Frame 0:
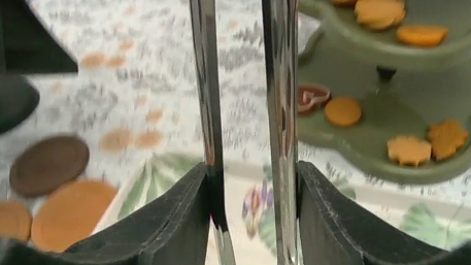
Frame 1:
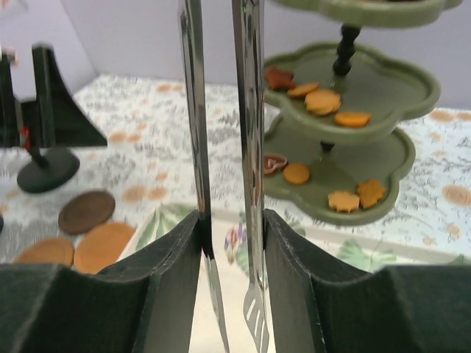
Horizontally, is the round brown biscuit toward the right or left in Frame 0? left
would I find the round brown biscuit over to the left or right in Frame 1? left
